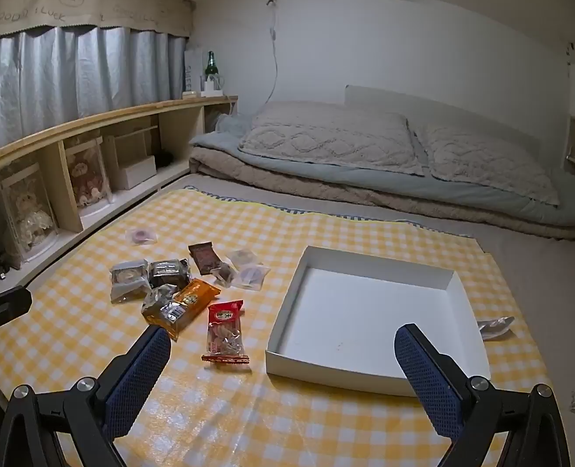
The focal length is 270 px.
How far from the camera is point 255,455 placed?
22.3 centimetres

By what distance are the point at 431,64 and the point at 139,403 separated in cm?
148.7

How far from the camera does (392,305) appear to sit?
455 millimetres

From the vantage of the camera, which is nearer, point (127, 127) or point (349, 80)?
point (127, 127)

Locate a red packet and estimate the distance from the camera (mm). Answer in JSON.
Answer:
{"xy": [225, 333], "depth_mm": 357}

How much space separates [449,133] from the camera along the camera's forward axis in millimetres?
983

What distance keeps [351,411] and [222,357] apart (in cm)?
18.2

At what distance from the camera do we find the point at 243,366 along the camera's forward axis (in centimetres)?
33.7

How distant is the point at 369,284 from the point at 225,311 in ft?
0.910

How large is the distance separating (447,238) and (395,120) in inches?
26.08

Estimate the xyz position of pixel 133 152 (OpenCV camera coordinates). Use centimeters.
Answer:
(-58.4, -31.9, 88.4)

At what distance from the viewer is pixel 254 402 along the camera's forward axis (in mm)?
288

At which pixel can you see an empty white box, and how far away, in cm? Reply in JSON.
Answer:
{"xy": [370, 324], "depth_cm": 41.4}

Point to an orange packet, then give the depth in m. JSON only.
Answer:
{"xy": [187, 307], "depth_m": 0.397}

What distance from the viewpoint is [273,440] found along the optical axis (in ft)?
0.796

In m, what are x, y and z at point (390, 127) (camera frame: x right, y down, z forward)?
(0.434, -0.453, 1.021)

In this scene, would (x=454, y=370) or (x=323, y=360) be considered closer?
(x=454, y=370)

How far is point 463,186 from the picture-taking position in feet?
2.729

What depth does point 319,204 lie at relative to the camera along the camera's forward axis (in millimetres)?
897
